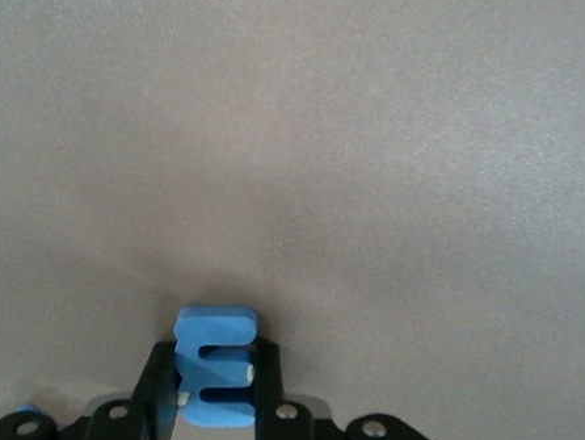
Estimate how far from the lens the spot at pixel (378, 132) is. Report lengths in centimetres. About 14.3 cm from the camera.
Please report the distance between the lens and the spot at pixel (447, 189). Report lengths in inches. Depth: 5.9 in.
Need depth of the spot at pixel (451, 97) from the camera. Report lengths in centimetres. Estimated at 14.2 cm.
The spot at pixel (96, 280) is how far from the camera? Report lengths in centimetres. 14.8 cm or so.
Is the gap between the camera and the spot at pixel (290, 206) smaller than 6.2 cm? No.
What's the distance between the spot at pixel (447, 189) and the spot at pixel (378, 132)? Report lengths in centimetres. Roughly 2.6 cm.
